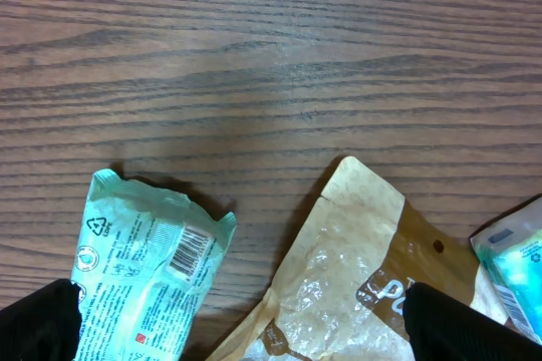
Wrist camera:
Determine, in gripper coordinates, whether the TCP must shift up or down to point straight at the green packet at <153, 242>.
Down.
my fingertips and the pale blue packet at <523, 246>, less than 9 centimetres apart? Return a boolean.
False
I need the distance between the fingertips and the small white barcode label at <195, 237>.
7.8 centimetres.
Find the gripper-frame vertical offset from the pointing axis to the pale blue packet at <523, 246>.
Down 3.0 centimetres.
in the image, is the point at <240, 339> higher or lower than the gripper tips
Lower.
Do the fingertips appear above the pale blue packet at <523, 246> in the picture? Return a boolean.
False.
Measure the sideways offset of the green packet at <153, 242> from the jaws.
Left 4.9 centimetres.
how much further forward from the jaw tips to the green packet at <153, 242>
6.6 centimetres.
